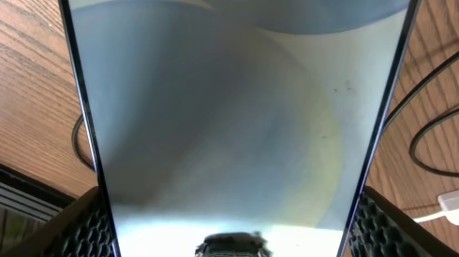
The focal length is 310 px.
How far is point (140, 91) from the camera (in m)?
0.072
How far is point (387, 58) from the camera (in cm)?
6.6
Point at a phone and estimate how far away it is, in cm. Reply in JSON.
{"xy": [237, 26], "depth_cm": 6.4}
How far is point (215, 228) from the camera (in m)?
0.092
